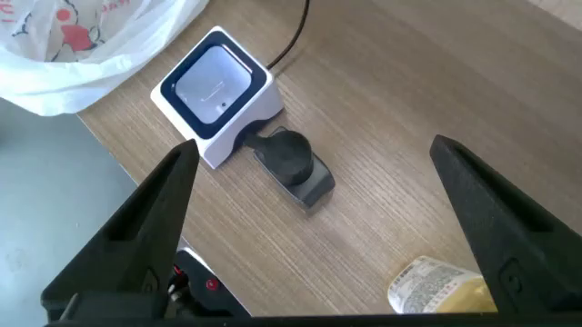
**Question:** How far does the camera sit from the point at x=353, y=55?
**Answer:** around 0.364 metres

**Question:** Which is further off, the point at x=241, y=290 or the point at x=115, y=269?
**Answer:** the point at x=241, y=290

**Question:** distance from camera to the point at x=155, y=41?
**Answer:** around 0.344 metres

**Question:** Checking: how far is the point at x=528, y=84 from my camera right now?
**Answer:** around 0.337 metres

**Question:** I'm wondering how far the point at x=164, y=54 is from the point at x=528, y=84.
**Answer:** around 0.440 metres

